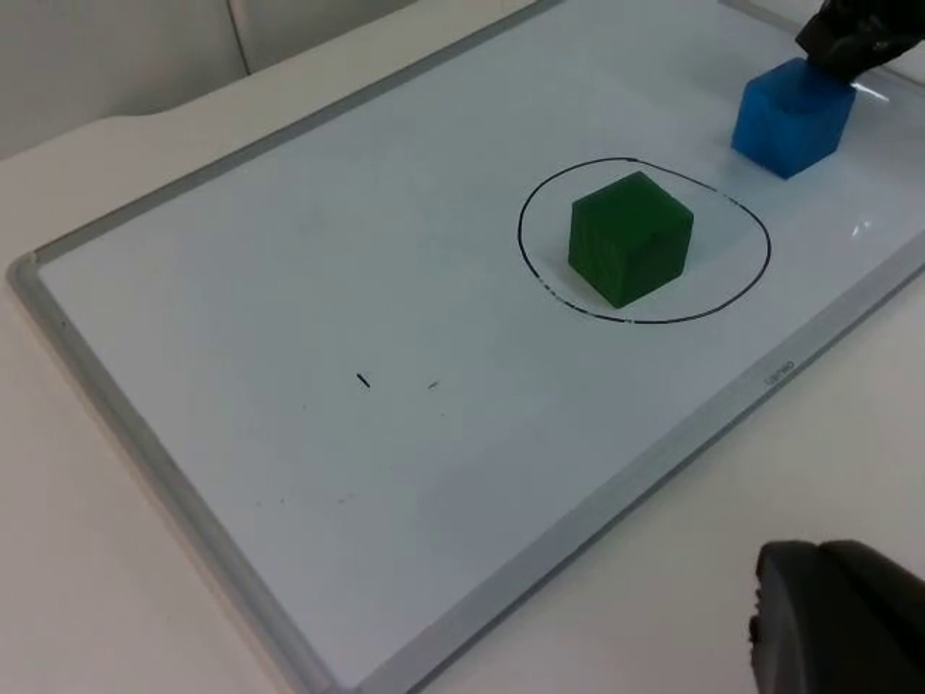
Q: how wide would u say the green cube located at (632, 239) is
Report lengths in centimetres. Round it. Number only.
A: 7
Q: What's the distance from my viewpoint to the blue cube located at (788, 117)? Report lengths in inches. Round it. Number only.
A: 23
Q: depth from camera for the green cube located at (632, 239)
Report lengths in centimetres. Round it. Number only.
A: 49
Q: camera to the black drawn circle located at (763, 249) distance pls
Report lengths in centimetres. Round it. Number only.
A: 55
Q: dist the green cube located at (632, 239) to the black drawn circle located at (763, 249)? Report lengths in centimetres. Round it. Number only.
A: 11
